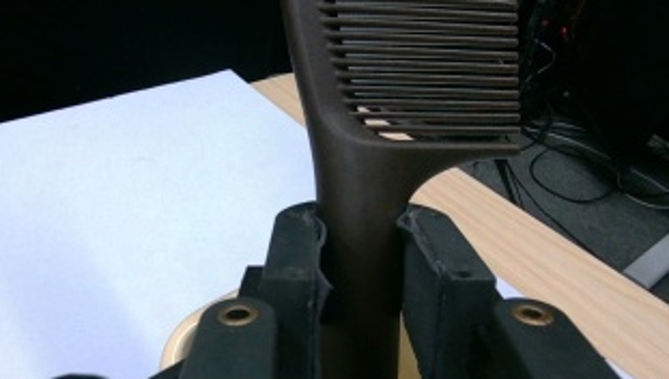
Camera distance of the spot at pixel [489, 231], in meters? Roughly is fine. Estimated at 0.35 meters.
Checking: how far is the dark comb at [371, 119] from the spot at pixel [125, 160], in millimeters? Somewhere around 297 millimeters.
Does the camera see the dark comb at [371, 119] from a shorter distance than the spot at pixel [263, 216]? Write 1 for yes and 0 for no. 1
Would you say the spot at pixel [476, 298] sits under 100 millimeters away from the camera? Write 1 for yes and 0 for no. 1
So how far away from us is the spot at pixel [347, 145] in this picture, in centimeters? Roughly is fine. Roughly 9 centimeters.
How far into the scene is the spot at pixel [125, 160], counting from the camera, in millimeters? Maybe 345 millimeters.
